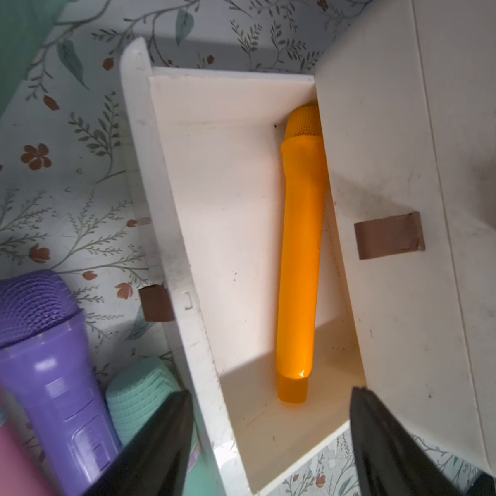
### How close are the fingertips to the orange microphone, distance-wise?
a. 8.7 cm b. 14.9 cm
b

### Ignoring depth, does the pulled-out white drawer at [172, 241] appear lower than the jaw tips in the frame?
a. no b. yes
a

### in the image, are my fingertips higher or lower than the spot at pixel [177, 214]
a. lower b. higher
a

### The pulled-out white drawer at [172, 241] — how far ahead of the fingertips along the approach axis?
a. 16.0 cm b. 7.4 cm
b

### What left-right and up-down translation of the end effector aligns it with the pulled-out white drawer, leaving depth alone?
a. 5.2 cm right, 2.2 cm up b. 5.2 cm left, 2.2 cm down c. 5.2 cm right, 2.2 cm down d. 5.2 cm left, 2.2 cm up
d

